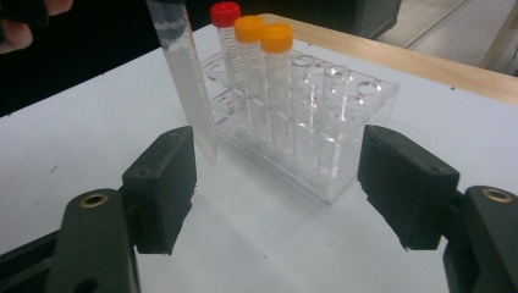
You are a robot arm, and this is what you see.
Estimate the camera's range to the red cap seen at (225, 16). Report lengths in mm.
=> 185 mm
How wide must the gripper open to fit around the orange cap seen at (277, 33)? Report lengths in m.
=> 0.020 m
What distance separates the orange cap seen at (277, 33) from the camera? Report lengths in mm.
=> 164 mm
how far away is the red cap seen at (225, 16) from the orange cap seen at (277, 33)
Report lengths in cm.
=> 4.6 cm
